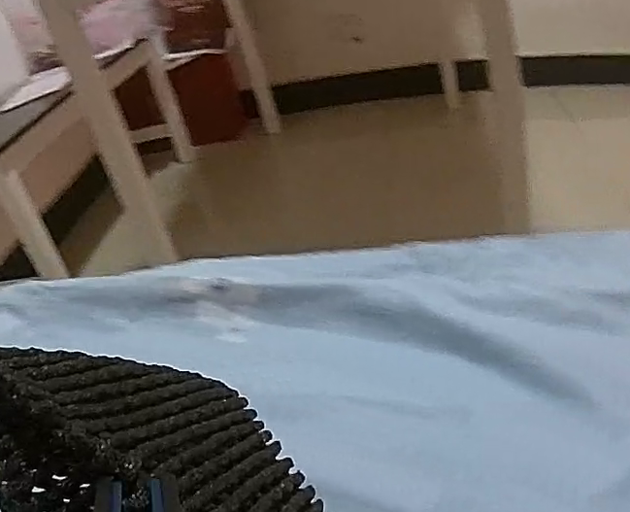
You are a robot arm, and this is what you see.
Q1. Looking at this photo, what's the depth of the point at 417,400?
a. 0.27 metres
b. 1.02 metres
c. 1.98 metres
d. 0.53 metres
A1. a

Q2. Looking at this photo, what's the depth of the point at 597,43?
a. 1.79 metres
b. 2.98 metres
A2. a

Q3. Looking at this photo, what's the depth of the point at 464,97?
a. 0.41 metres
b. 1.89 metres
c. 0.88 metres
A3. b

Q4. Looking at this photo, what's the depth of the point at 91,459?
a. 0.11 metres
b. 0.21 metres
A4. a

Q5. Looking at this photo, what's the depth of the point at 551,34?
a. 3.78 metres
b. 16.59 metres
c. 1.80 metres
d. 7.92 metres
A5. c

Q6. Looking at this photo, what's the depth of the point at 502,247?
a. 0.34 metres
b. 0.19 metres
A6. a

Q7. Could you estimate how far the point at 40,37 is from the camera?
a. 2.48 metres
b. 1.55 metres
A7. b

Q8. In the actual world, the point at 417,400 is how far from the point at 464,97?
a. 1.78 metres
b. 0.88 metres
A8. a

